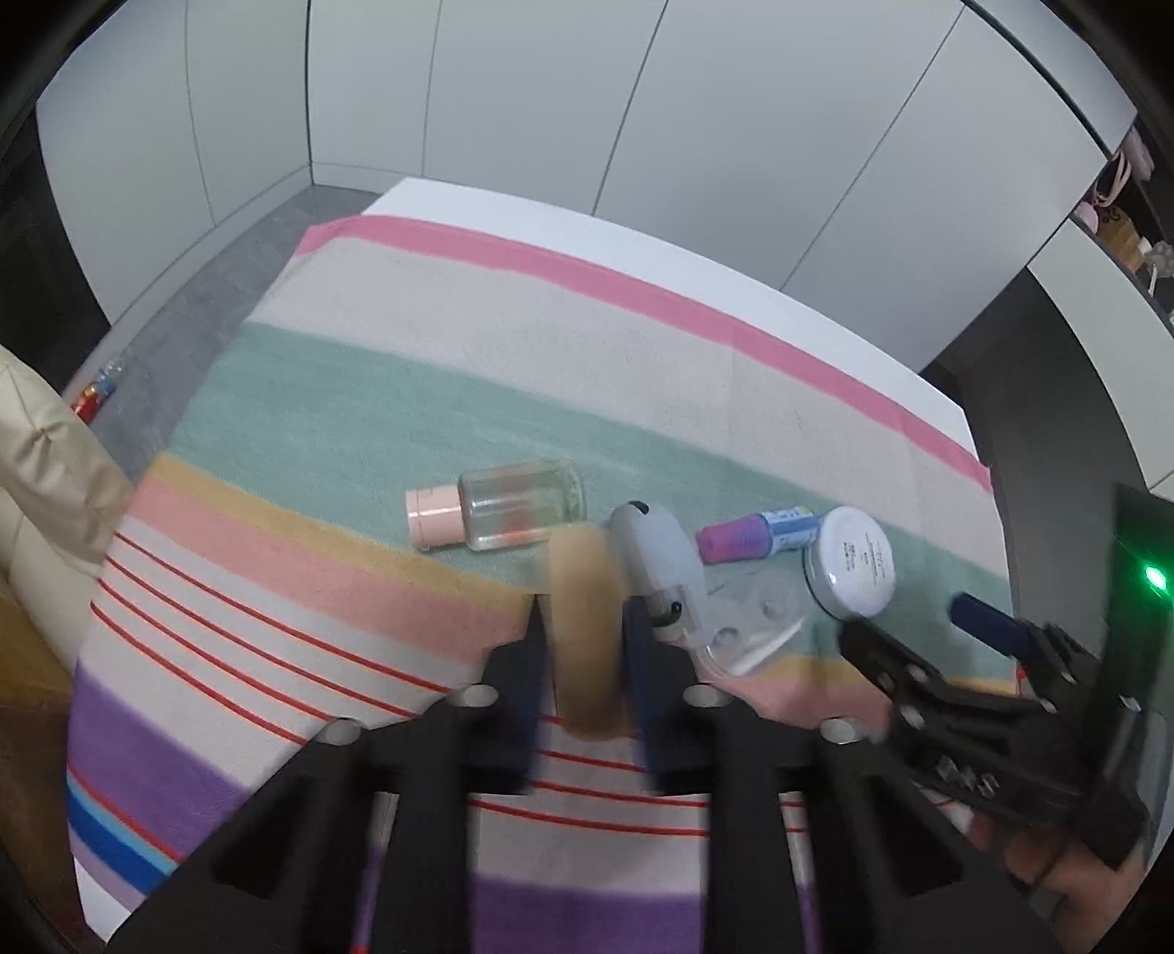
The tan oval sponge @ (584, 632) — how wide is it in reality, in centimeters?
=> 1.8 centimeters
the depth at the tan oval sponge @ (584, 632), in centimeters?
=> 10.3 centimeters
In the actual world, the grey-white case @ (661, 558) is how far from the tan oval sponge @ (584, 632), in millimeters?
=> 45 millimeters
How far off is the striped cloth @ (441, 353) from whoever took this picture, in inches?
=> 7.7 inches
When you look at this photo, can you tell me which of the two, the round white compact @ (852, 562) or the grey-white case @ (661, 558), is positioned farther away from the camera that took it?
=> the round white compact
